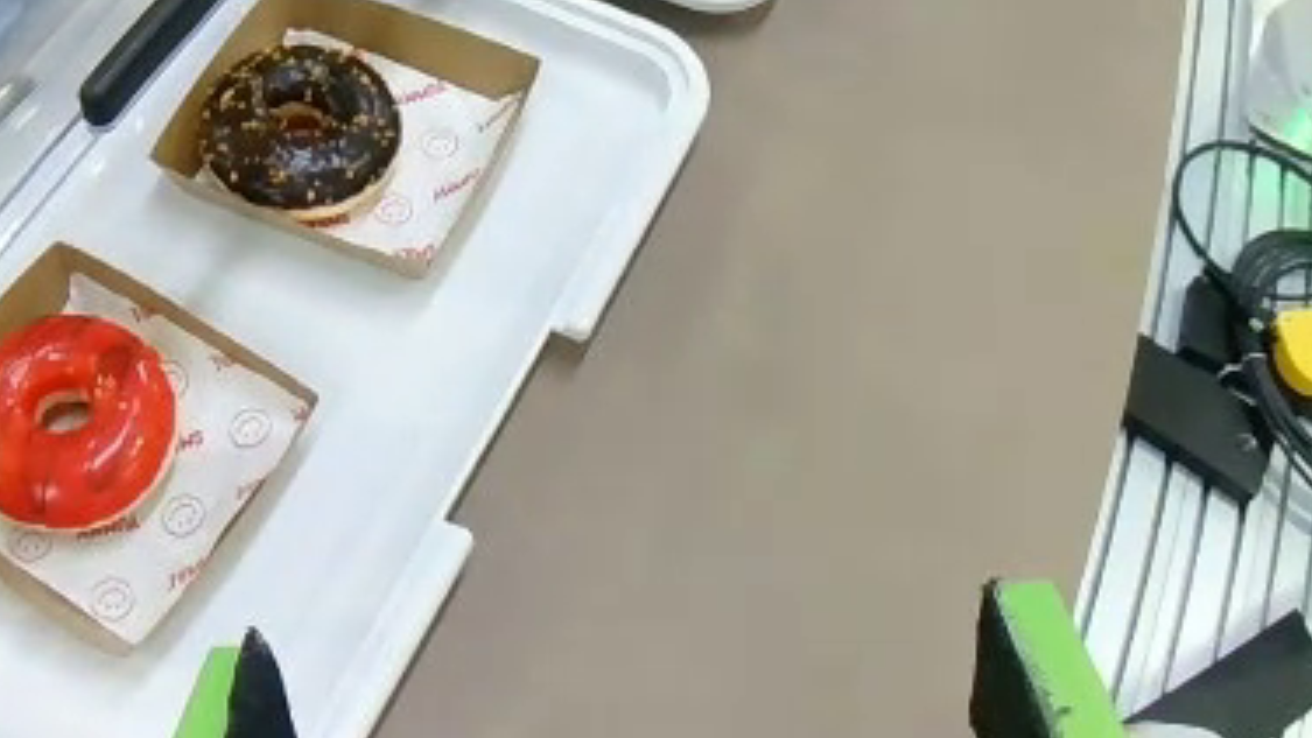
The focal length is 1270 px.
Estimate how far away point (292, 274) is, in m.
0.557
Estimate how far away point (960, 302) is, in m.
0.584
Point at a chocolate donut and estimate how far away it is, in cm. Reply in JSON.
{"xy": [299, 124], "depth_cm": 57.4}
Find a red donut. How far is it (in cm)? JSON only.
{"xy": [68, 414], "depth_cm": 49.3}
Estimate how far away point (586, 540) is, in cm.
50.8
